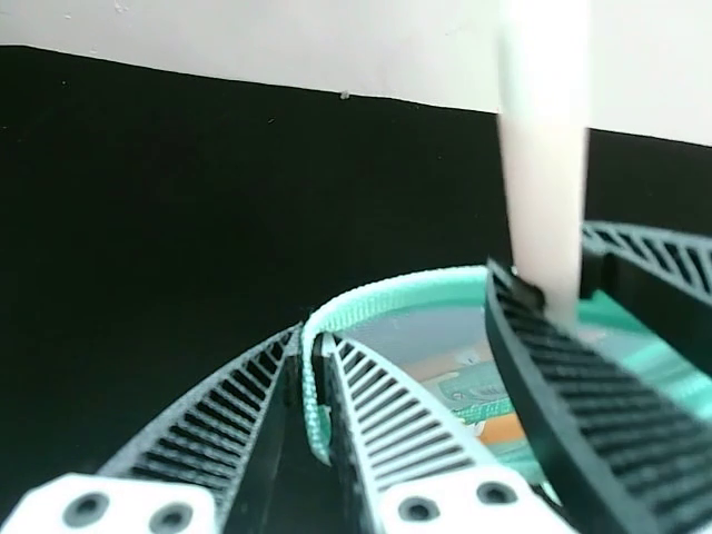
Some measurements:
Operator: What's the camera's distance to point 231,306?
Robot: About 12.7 inches.
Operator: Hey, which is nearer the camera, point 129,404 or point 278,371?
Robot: Point 278,371.
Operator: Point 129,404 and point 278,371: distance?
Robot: About 8.7 inches.
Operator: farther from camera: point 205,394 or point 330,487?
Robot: Point 330,487.
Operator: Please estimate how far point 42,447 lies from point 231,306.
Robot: About 5.3 inches.
